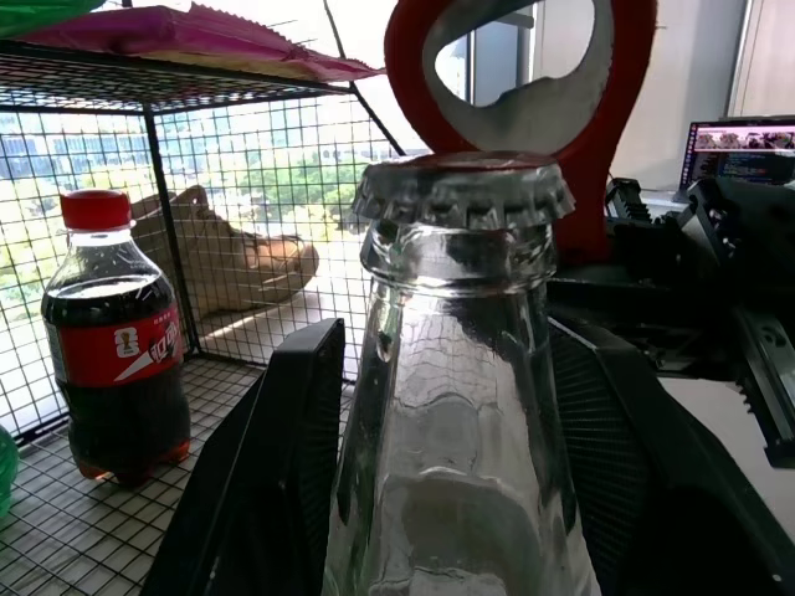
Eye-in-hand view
(1) At what distance from the camera does the red cap located at <90, 210> appear?
Solution: 8.9 inches
(2) What's the actual width across the red cap located at <90, 210>?
Solution: 0.7 inches
